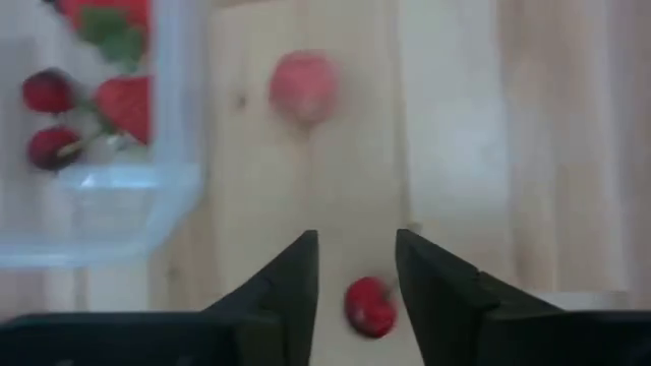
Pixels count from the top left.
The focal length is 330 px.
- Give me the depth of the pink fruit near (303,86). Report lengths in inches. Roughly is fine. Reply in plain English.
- The camera is 5 inches from the pink fruit near (303,86).
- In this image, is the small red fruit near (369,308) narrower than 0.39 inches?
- nope
